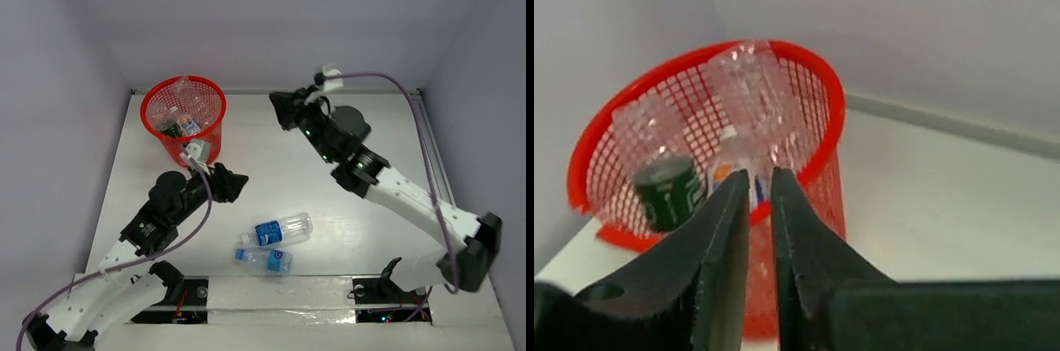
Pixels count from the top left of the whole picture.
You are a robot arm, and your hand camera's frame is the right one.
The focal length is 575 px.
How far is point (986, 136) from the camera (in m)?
0.69
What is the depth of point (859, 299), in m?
0.04
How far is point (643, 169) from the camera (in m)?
0.56
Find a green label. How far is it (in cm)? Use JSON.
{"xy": [666, 190], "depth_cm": 52.7}
